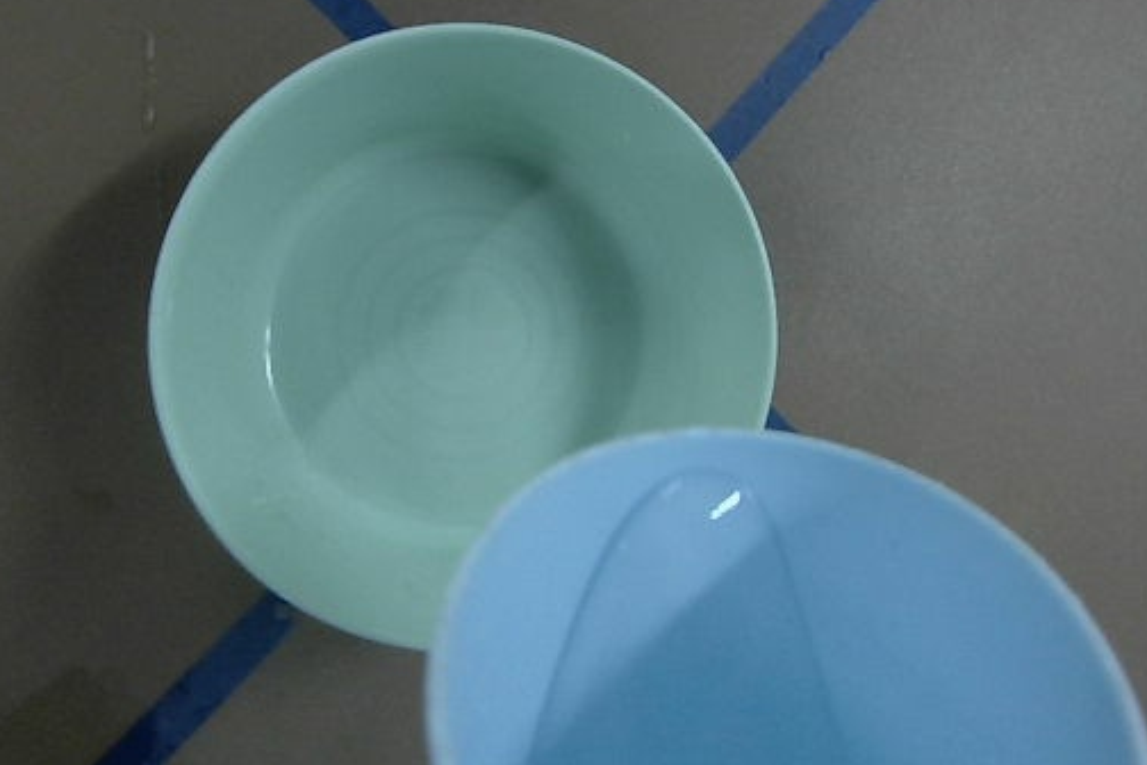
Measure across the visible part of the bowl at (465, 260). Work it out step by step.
True size ≈ 11.8 cm
Opposite edges: (181, 475), (703, 134)
Apparent size = √((703 - 181)² + (475 - 134)²) = 624 px
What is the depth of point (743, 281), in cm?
22.3
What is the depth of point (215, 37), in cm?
23.6
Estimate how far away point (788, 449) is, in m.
0.166
